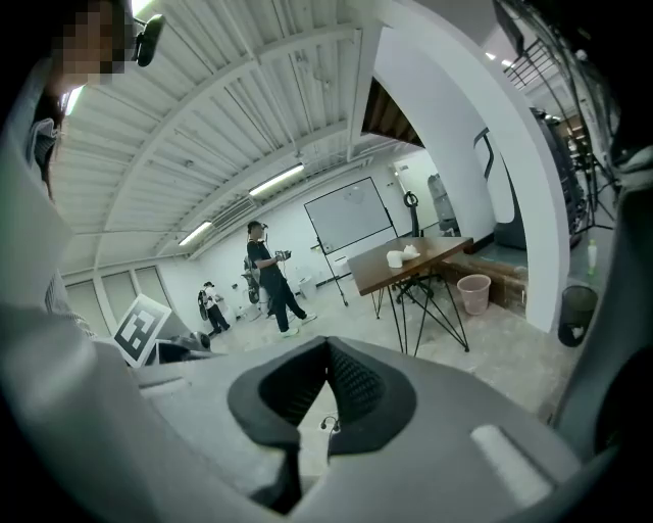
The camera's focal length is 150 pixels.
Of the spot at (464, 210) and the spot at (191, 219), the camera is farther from the spot at (191, 219).
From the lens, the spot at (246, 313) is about 3.55 m away.
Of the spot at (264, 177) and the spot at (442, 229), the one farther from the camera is the spot at (264, 177).
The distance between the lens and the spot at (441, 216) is 2.42 m.
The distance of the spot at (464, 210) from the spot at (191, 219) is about 4.37 m.
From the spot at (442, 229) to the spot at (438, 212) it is 0.32 m.
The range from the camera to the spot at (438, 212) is 2.47 m.
